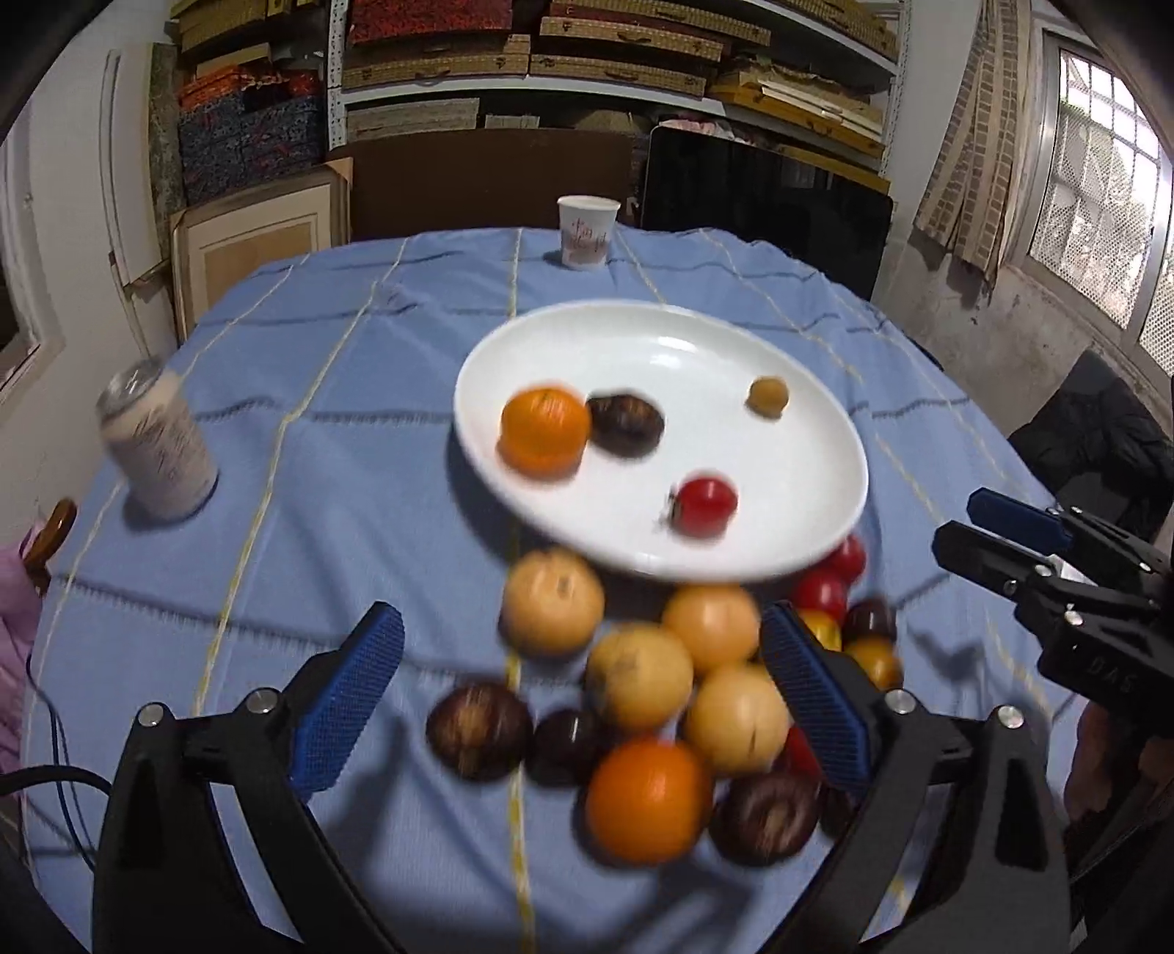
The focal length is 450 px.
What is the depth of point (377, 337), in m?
0.352
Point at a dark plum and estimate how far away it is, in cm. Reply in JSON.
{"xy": [626, 424], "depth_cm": 24.9}
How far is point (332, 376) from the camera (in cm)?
30.8
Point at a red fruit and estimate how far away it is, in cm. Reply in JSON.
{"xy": [705, 505], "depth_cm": 21.1}
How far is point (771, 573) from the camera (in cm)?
17.9
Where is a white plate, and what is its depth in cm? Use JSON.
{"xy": [734, 353], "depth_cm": 33.6}
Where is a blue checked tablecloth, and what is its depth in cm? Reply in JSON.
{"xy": [331, 412], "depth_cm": 27.9}
